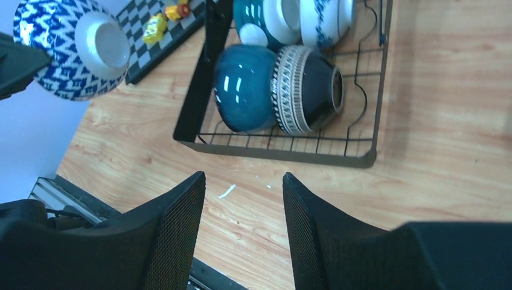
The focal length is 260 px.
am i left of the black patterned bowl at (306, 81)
Yes
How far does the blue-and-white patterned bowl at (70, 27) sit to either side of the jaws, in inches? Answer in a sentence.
Relative to the jaws, the side-to-side position of the blue-and-white patterned bowl at (70, 27) is 6.6 inches to the left.
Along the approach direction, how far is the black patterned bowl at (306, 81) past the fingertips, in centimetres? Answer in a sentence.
Moving straight along its axis, the tool tip reaches the level of the black patterned bowl at (306, 81) after 15.0 centimetres.
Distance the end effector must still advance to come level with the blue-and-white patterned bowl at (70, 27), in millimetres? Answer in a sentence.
Along the gripper's pointing direction, the blue-and-white patterned bowl at (70, 27) lies ahead of the fingertips by 160 millimetres.
